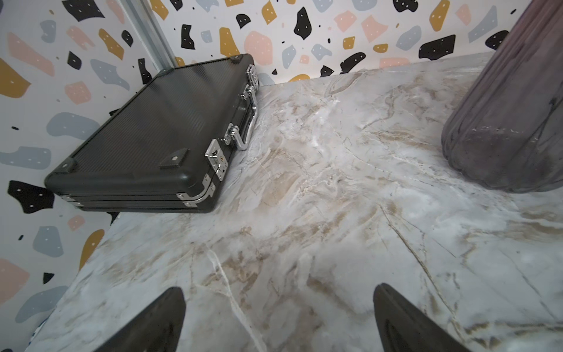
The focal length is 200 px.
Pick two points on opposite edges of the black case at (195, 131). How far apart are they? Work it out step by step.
Actual size ≈ 29.1 cm
Edges: (109, 211), (256, 75)
Size in the image = sqrt((256 - 109)^2 + (211 - 75)^2) = 200 px
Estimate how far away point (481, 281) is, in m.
0.15
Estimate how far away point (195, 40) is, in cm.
38.4
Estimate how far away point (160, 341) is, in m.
0.08
